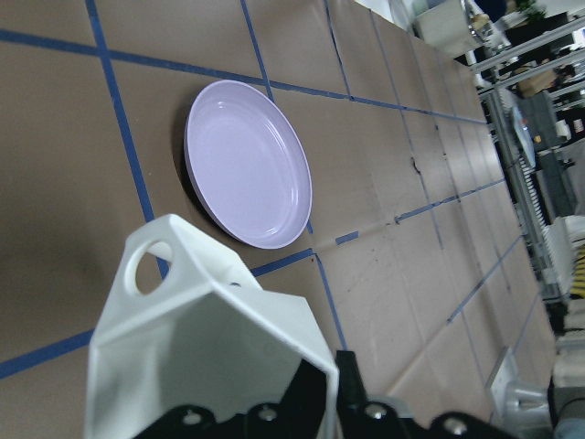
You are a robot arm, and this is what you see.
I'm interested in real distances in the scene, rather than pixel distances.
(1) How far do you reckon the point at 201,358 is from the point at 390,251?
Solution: 61.1 centimeters
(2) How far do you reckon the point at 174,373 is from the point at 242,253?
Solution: 29.4 centimeters
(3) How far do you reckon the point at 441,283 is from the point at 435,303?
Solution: 7.0 centimeters
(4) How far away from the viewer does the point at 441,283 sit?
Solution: 91.0 centimeters
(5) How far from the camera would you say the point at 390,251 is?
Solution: 75.3 centimeters
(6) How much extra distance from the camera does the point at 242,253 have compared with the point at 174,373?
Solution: 29.3 centimeters
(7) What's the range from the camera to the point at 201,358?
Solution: 17.9 centimeters
